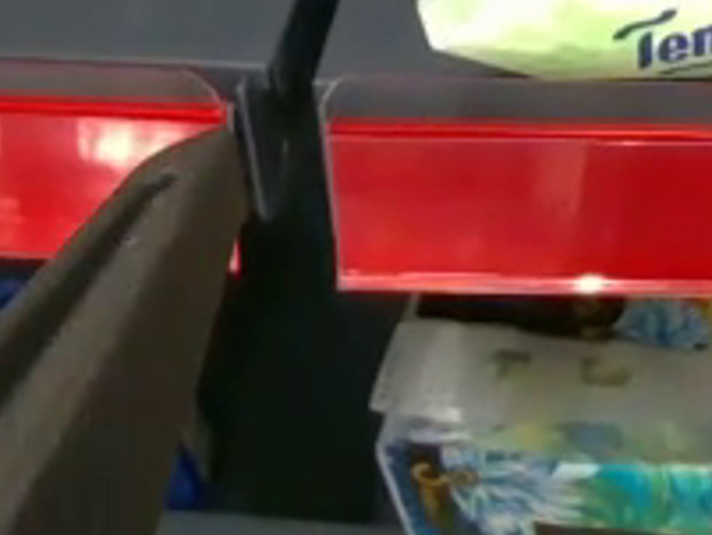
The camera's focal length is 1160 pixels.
Estimate depth: pixel <278, 395>. In inches, please. A rough figure will do.
=> 28 in
Report the depth value at pixel <5, 189>. In inches, please. A rough figure will do.
=> 11 in
what is distance of pixel <196, 90> to the camera
In inches, please. A rough figure will do.
=> 10 in
Tell me the distance from the viewpoint to pixel <76, 331>. In inches, please. A rough figure will do.
=> 4 in
Tell me which of pixel <419, 228> and pixel <228, 373> is more distant from the lens.
=> pixel <228, 373>
